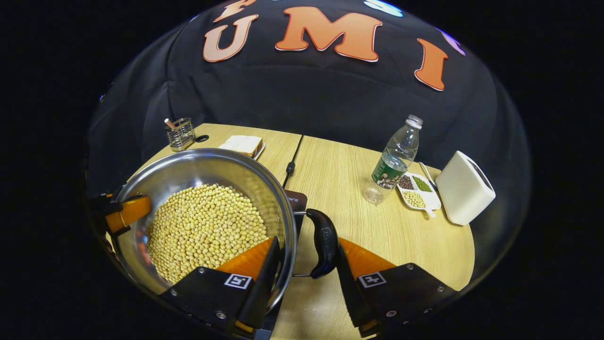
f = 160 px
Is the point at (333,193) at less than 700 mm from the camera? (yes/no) Yes.
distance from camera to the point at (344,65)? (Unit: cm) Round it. About 37 cm.
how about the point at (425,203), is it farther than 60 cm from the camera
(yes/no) No.
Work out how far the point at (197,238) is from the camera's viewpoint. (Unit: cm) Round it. About 14 cm.
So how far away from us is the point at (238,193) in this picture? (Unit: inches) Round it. About 8 in.
